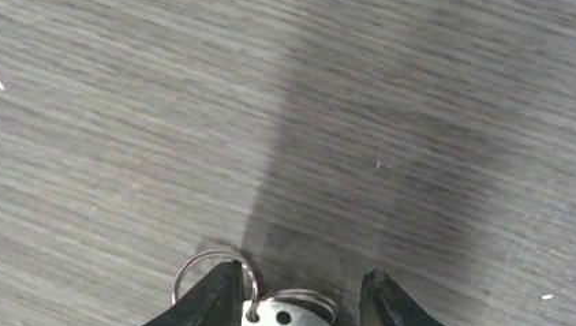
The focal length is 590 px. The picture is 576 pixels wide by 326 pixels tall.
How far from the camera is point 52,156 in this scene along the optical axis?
0.166 metres

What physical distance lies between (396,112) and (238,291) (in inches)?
2.24

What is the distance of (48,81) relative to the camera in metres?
0.161

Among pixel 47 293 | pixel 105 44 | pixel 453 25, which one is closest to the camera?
pixel 453 25

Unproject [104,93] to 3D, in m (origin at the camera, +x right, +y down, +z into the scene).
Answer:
(-0.048, -0.018, 0.158)

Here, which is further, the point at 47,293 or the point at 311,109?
the point at 47,293

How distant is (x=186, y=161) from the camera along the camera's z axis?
0.514ft

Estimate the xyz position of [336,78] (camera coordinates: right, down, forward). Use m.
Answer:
(0.012, -0.020, 0.142)

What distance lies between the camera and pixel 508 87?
0.439 ft

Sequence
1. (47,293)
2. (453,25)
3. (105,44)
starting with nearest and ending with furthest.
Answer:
(453,25) → (105,44) → (47,293)

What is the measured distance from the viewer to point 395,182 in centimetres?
14.5

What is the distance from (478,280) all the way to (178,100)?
0.089 meters

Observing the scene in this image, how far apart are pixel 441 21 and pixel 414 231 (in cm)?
5.0

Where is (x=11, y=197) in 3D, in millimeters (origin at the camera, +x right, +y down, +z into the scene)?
(-79, 10, 172)

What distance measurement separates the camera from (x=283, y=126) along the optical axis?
14.8cm

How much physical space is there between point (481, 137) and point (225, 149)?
0.063 meters

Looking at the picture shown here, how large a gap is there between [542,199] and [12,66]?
140 mm

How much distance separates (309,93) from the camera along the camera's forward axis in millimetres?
145

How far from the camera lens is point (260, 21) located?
14.4 cm

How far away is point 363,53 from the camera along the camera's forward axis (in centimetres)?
14.0

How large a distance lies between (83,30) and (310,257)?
3.24 inches

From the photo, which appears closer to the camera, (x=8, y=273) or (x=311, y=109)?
(x=311, y=109)
